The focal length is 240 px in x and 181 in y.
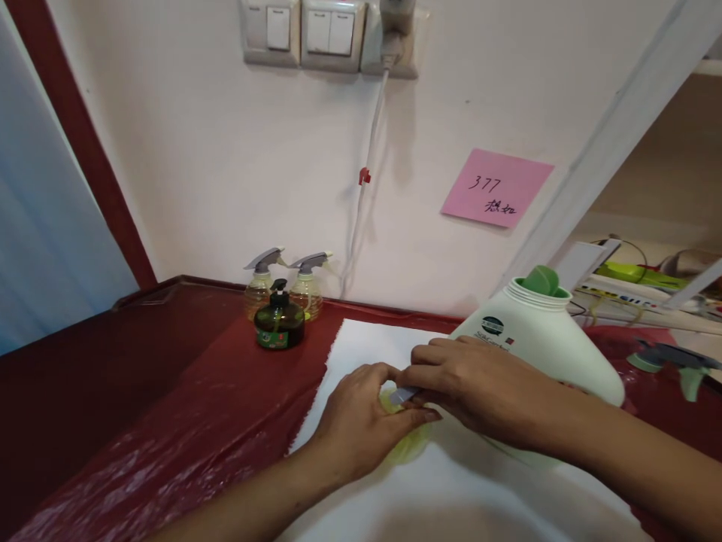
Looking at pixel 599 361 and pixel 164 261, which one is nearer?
pixel 599 361

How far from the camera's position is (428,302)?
0.560 metres

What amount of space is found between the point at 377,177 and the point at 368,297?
0.339m

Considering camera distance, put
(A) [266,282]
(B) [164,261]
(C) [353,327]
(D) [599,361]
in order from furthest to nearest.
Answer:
(B) [164,261]
(C) [353,327]
(A) [266,282]
(D) [599,361]

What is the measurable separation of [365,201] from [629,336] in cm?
71.6

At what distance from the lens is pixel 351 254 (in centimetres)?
51.0

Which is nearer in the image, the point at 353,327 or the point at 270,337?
the point at 270,337

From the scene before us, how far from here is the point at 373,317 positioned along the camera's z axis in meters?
0.529

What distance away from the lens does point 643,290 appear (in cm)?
63.6

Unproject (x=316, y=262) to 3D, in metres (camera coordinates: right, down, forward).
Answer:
(-0.085, -0.021, 0.448)

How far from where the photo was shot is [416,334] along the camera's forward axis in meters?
0.495

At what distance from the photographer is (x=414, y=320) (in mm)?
545

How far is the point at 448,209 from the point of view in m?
0.435

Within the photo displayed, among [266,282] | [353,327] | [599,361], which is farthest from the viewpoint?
[353,327]

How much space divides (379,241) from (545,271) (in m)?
0.296

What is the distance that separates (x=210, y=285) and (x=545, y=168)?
76.7 centimetres

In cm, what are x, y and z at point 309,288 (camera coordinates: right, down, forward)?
(-10.3, 4.7, 47.4)

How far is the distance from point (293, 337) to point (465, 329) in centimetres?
28.7

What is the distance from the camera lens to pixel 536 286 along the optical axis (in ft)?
0.801

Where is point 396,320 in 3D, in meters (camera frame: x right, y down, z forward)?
(0.080, 0.146, 0.532)

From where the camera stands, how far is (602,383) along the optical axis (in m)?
0.218

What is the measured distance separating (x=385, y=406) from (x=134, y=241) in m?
0.702
